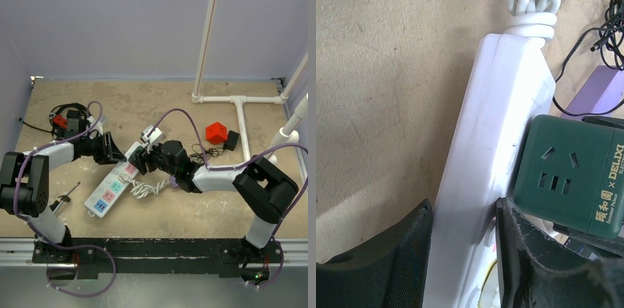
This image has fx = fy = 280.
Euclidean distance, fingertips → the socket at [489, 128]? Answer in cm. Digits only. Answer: 4.2
